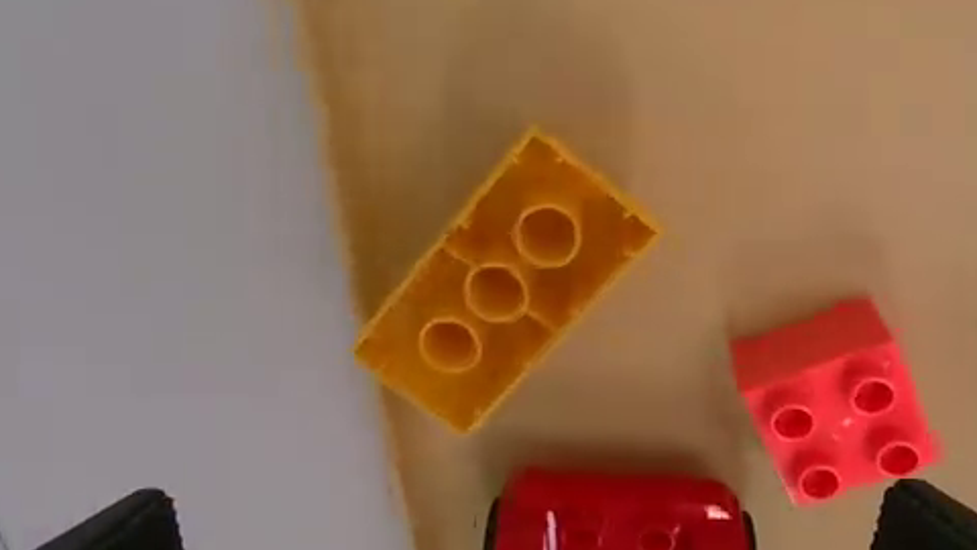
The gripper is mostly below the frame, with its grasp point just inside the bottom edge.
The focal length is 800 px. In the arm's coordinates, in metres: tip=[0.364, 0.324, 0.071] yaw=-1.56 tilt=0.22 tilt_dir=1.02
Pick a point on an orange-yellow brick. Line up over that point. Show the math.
Orange-yellow brick: pixel (507, 282)
Where the gripper would land: (595, 299)
Offset right in the picture ~ -0.018 m
Offset up in the picture ~ 0.002 m
Picture right, in the arm's axes = (cos(yaw), sin(yaw)) = (cos(-1.56), sin(-1.56)) = (0.011, -1.000)
Picture up, in the arm's axes = (-sin(yaw), cos(yaw)) = (1.000, 0.011)
Move = offset right * picture right + offset up * picture up = -0.018 * (0.011, -1.000) + 0.002 * (1.000, 0.011) = (0.002, 0.018) m
New position = tip + move = (0.364, 0.324) + (0.002, 0.018) = (0.366, 0.342) m
Length of the move = sqrt(0.002**2 + 0.018**2) = 0.018 m
Already lined up (within 0.02 m)? 0.018 < 0.02, so yes
